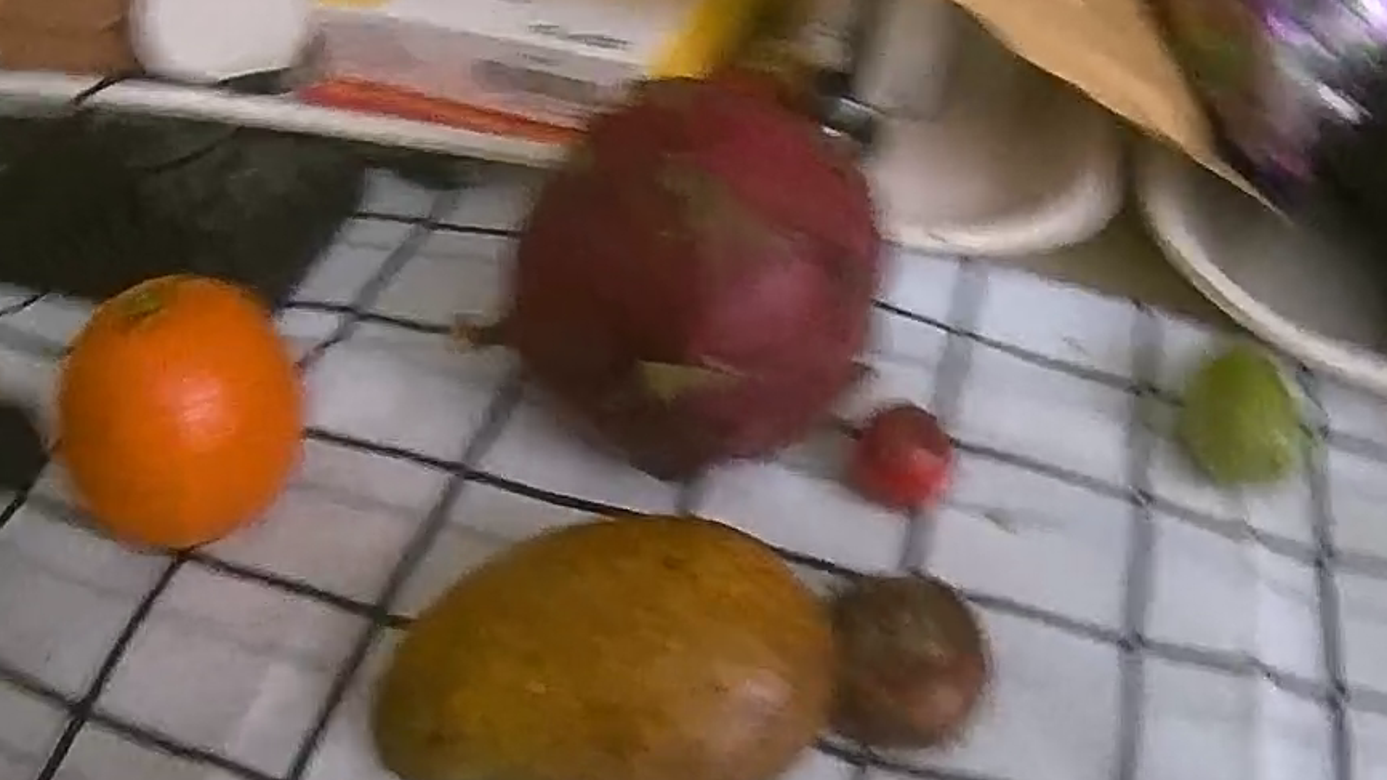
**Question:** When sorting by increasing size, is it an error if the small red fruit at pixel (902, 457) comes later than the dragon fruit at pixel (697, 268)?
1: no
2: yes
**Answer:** 2

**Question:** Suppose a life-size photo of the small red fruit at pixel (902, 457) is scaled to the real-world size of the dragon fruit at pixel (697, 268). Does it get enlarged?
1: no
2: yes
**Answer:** 2

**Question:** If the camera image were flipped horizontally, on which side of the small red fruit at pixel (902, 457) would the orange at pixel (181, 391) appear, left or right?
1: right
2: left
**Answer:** 1

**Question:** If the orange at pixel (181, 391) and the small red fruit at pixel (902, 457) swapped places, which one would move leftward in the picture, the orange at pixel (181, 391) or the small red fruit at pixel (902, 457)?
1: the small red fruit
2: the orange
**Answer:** 1

